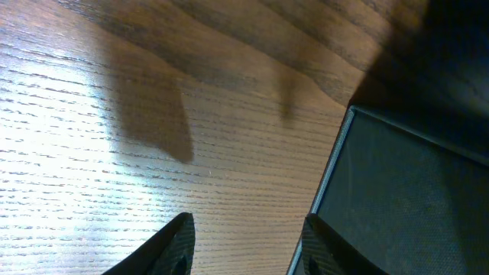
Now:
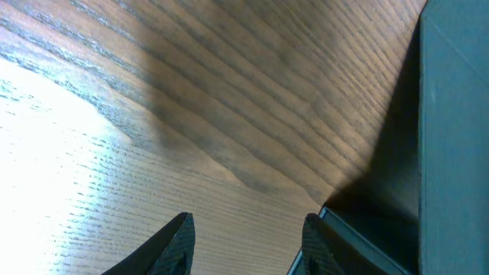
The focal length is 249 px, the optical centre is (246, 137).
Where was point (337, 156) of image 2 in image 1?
[362, 10]
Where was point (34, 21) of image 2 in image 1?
out of view
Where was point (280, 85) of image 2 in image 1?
out of view
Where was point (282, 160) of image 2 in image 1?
[253, 24]
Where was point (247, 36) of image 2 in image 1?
out of view
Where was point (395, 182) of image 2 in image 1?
[473, 55]
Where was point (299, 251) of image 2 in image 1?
[322, 181]
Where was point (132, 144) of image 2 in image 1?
out of view
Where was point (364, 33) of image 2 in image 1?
out of view
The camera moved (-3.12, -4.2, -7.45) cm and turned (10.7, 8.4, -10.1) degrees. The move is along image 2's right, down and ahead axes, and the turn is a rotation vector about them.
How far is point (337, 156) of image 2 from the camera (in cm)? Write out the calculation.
Same point in image 1: (362, 10)
Lens distortion: small
Without the rotation = (362, 10) rotated by (-10.7, -8.4, 10.1) degrees = (328, 85)
Disparity in y = 85 - 156 = -71 px
Pixels from centre = 85 - 137 = -52 px
Depth = (focal length * move down - pixels from centre * move ahead) / disparity = (249 * (-4.2) - (-52) * (-7.45)) / (-71) = (-1045.8 - 387.4) / (-71) = -1433.2 / (-71) = 20.2 cm
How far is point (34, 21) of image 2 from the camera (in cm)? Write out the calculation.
Same point in image 1: out of view, so can't triangulate
Depth: about 10.0 cm
